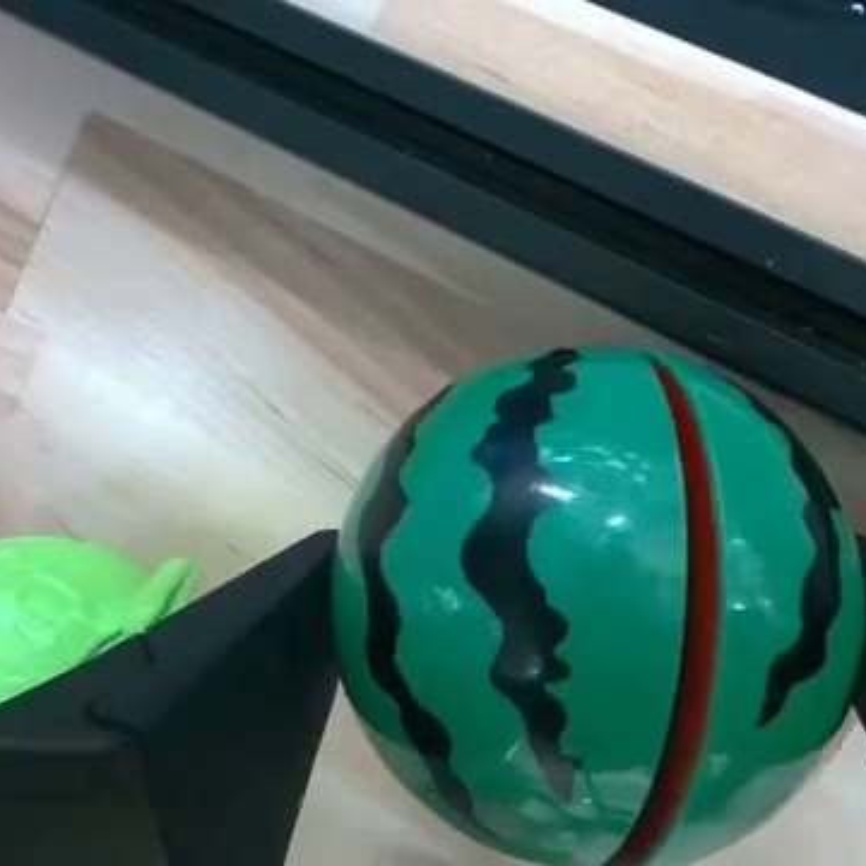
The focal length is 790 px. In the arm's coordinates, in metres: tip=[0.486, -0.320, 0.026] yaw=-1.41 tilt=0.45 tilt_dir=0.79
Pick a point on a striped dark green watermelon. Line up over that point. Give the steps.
Striped dark green watermelon: pixel (583, 530)
Where the gripper would land: (606, 564)
Offset right in the image ≈ 0.004 m
Offset up in the image ≈ 0.010 m
Image right, in the arm's axes = (cos(yaw), sin(yaw)) = (cos(-1.41), sin(-1.41)) = (0.160, -0.987)
Image up, in the arm's axes = (-sin(yaw), cos(yaw)) = (0.987, 0.160)
Move = offset right × image right + offset up × image up = 0.004 × (0.160, -0.987) + 0.010 × (0.987, 0.160) = (0.011, -0.002) m
Goal = tip + move = (0.486, -0.320) + (0.011, -0.002) = (0.497, -0.322) m
Distance to move = √(0.011² + (-0.002)²) = 0.011 m
Lined up already (within 0.02 m)? 0.011 < 0.02, so yes
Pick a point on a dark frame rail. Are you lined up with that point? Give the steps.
Dark frame rail: pixel (730, 265)
Where the gripper would land: (606, 564)
Offset right in the image ≈ 0.017 m
Offset up in the image ≈ 0.042 m
Image right, in the arm's axes = (cos(yaw), sin(yaw)) = (cos(-1.41), sin(-1.41)) = (0.160, -0.987)
Image up, in the arm's axes = (-sin(yaw), cos(yaw)) = (0.987, 0.160)
Move = offset right × image right + offset up × image up = 0.017 × (0.160, -0.987) + 0.042 × (0.987, 0.160) = (0.044, -0.010) m
Goal = tip + move = (0.486, -0.320) + (0.044, -0.010) = (0.530, -0.330) m
Distance to move = √(0.044² + (-0.010)²) = 0.045 m
Lined up (within 0.02 m)? 0.045 ≥ 0.02, so no
